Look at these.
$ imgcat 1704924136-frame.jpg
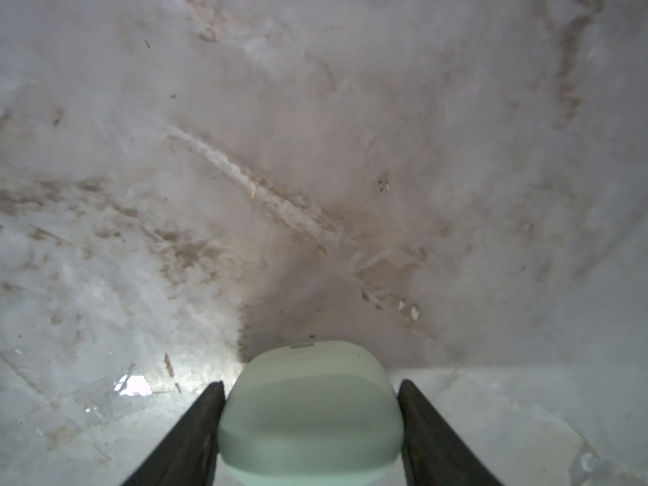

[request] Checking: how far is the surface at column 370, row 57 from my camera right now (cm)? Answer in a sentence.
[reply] The distance from the camera to the surface at column 370, row 57 is 8.9 cm.
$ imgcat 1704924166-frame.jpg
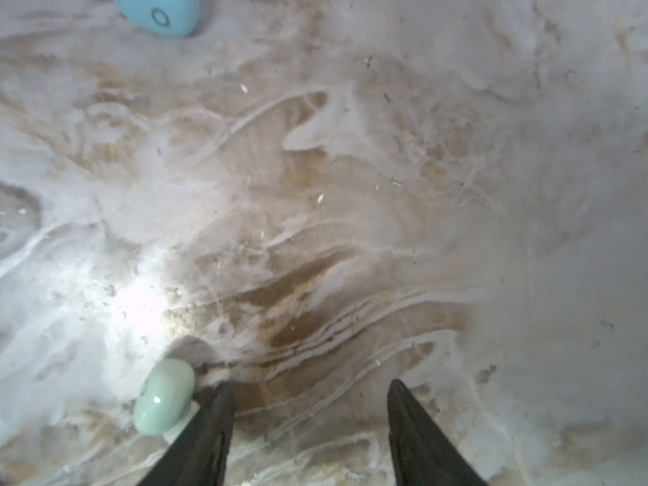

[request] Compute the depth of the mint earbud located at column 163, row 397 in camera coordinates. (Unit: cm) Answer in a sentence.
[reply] The z-distance from the camera to the mint earbud located at column 163, row 397 is 8.4 cm.
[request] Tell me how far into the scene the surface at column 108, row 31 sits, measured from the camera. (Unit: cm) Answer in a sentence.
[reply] The surface at column 108, row 31 has a depth from the camera of 7.6 cm.
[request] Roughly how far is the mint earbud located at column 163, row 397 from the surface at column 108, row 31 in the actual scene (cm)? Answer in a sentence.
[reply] Taking depth into account, the mint earbud located at column 163, row 397 and the surface at column 108, row 31 are 10.4 cm apart.
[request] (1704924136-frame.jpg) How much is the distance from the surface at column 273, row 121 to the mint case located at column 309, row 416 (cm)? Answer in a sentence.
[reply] From the surface at column 273, row 121 to the mint case located at column 309, row 416 it is 8.9 cm.
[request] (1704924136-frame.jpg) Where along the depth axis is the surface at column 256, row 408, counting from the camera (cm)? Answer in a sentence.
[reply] Measured from the camera, the surface at column 256, row 408 is 8.4 cm away.
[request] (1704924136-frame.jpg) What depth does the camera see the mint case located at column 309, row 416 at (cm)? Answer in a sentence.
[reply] Relative to the camera, the mint case located at column 309, row 416 sits at a depth of 8.2 cm.
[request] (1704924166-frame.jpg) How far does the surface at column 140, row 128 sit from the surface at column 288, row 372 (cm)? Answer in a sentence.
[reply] The direct distance between the surface at column 288, row 372 and the surface at column 140, row 128 works out to 9.0 cm.
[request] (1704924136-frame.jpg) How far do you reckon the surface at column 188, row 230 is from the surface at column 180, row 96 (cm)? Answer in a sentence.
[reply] The actual distance between the surface at column 188, row 230 and the surface at column 180, row 96 is close to 4.3 cm.
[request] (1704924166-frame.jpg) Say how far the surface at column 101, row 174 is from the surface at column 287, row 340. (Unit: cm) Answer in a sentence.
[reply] The surface at column 287, row 340 lies at a distance from the surface at column 101, row 174 of about 7.8 cm.
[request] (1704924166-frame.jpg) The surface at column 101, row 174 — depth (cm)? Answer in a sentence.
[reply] From the lens, the surface at column 101, row 174 is about 8.0 cm away.
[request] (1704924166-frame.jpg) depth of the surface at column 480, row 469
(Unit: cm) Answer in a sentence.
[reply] The surface at column 480, row 469 lies at roughly 12.1 cm from the camera.
